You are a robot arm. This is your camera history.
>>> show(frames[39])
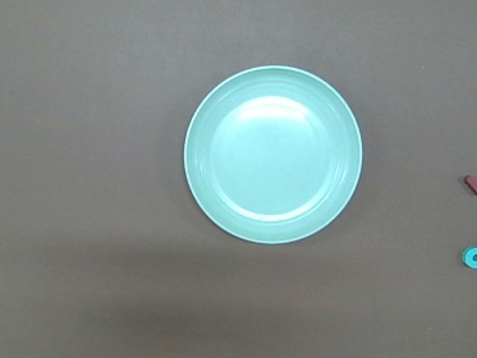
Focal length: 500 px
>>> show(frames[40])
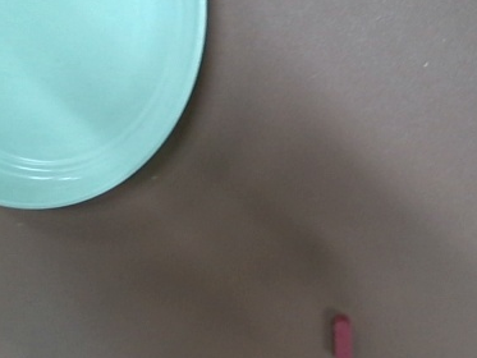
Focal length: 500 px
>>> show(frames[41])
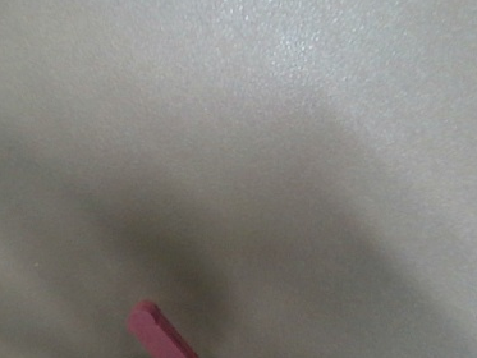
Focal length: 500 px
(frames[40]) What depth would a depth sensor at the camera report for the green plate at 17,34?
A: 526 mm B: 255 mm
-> B
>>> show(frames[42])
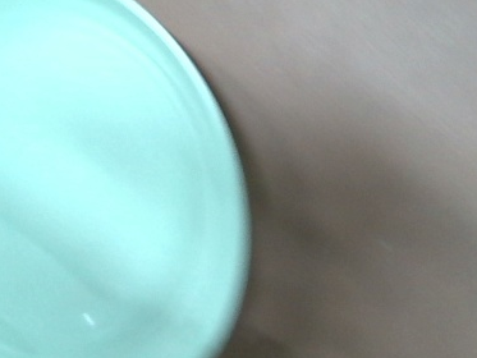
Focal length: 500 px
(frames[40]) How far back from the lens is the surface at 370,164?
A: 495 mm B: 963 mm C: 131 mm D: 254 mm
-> D
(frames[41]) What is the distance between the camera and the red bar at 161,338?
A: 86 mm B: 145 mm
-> B
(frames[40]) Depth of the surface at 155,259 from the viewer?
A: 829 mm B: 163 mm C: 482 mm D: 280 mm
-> D
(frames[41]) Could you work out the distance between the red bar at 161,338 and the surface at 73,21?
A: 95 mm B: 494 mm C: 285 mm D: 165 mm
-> A
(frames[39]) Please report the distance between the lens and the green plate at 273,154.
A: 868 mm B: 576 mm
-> B
